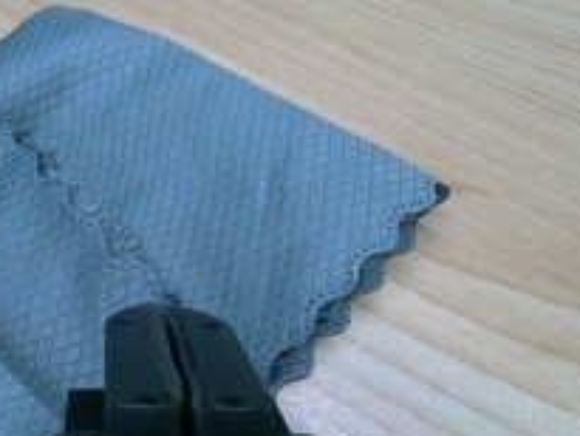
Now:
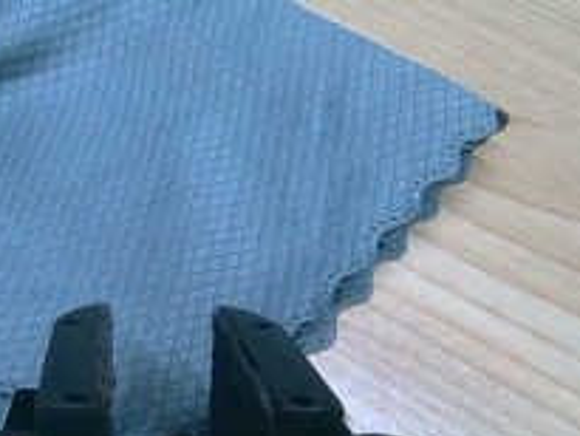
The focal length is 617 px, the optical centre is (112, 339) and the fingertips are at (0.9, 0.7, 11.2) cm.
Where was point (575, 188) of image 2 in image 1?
[521, 256]
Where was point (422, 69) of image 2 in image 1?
[364, 142]
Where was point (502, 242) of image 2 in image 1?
[446, 313]
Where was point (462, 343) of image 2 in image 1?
[402, 420]
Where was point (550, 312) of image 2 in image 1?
[493, 387]
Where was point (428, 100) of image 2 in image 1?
[368, 173]
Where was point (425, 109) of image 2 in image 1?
[365, 182]
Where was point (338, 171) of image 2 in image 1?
[280, 244]
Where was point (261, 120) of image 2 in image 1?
[209, 194]
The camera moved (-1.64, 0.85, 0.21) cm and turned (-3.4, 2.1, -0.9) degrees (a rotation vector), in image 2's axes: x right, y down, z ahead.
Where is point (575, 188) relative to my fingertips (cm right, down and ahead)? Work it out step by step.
Match in image 1: (521, 256)
Lens distortion: small
With the camera's turn undone = (521, 256) rotated by (3.4, -2.1, 0.9) degrees = (494, 227)
Parallax in x = 494 − 575 = -81 px
Pixels from centre = 494 − 112 = 382 px
Depth = (focal length × move right − pixels from centre × move ahead) ÷ parallax = (617 × (-1.64) − 382 × 0.21) ÷ (-81) = (-1011.88 − 80.22) ÷ (-81) = -1092.1 ÷ (-81) = 13.5 cm
Right of the camera ≈ 10.3 cm
Down from the camera ≈ -3.3 cm
From the fingertips = (right, down, depth) − fingertips = (10.3, -3.3, 13.5) − (0.9, 0.7, 11.2) = (9.4, -4.0, 2.3) cm
Is that point where the fingertips would close? no
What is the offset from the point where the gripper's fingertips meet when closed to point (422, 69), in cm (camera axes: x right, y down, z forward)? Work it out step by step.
Match in image 1: (364, 142)
Lens distortion: small
With the camera's turn undone = (364, 142) rotated by (3.4, -2.1, 0.9) degrees = (346, 108)
Parallax in x = 346 − 422 = -76 px
Pixels from centre = 346 − 112 = 234 px
Depth = (focal length × move right − pixels from centre × move ahead) ÷ parallax = (617 × (-1.64) − 234 × 0.21) ÷ (-76) = (-1011.88 − 49.14) ÷ (-76) = -1061.02 ÷ (-76) = 14.0 cm
Right of the camera = (x − centre x) × depth ÷ focal length = (422 − 112) × 14.0 ÷ 617 = 7.0 cm
Down from the camera = (y − centre y) × depth ÷ focal length = (69 − 339) × 14.0 ÷ 617 = -6.1 cm
From the fingertips = (right, down, depth) − fingertips = (7.0, -6.1, 14.0) − (0.9, 0.7, 11.2) = (6.1, -6.8, 2.8) cm
Is that point where the fingertips would close? no
